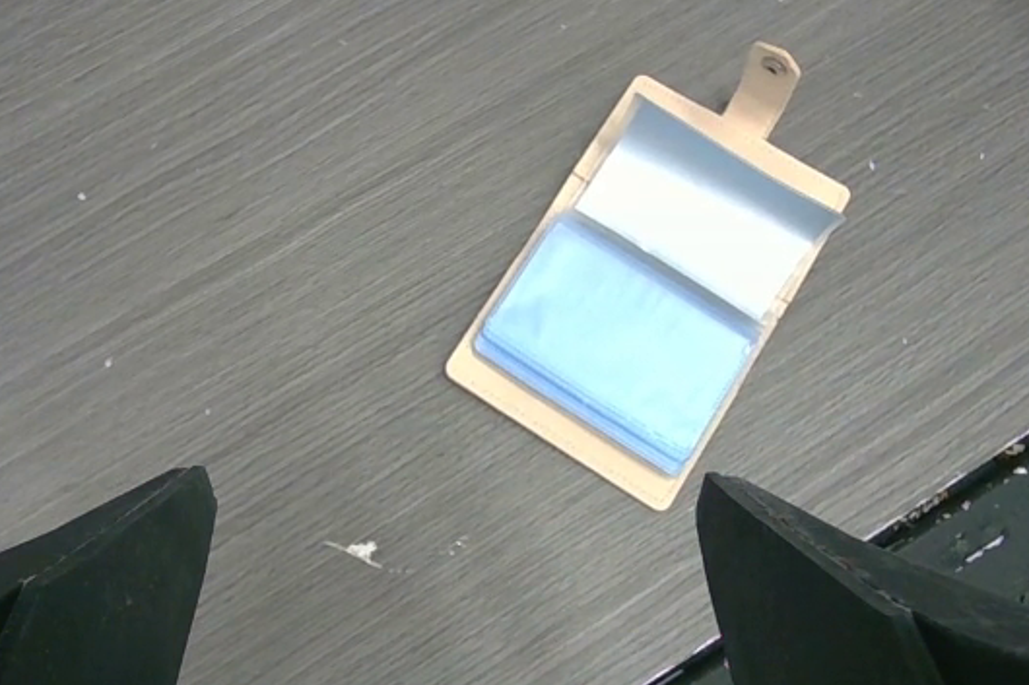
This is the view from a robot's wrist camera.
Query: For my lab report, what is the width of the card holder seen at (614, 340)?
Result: 4.0 in
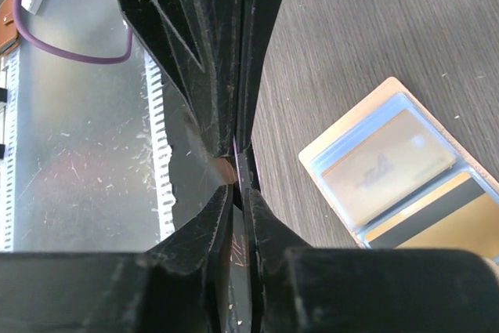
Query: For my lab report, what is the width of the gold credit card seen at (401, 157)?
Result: 2.0 in
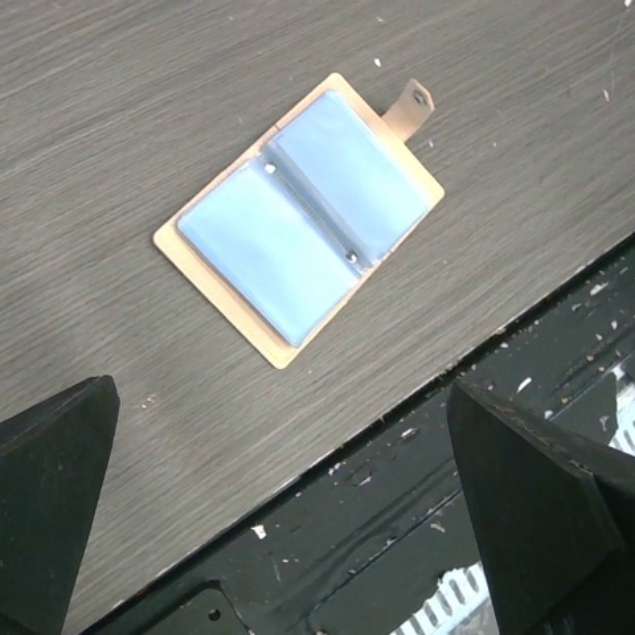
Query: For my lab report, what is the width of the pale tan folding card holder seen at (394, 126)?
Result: 4.0 in
